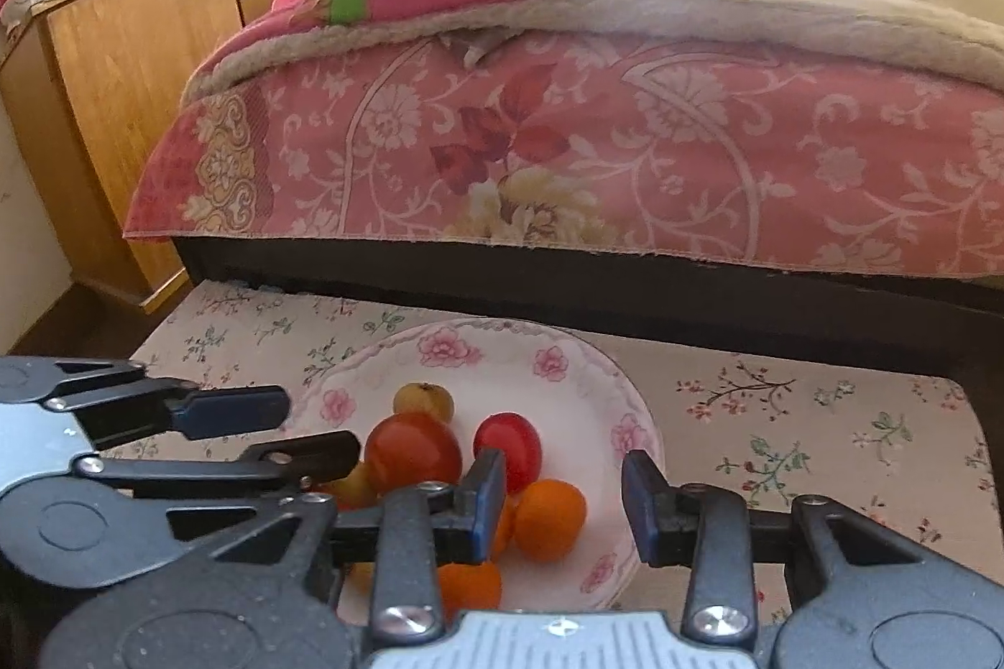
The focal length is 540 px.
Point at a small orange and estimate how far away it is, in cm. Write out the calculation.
Location: (550, 508)
Opposite edges: (515, 512), (581, 529)
Size in the image = √((581 − 515)² + (529 − 512)²) = 68 px
True size ≈ 2.5 cm
Distance from the camera = focal length × true size ÷ size in the image = 540 × 2.5 ÷ 68 = 19.9 cm
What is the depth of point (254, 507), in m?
0.112
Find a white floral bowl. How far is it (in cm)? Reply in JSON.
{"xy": [499, 365], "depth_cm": 27.0}
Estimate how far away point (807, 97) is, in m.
0.201
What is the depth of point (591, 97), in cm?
23.9
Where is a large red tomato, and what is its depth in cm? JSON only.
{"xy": [407, 446], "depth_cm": 20.8}
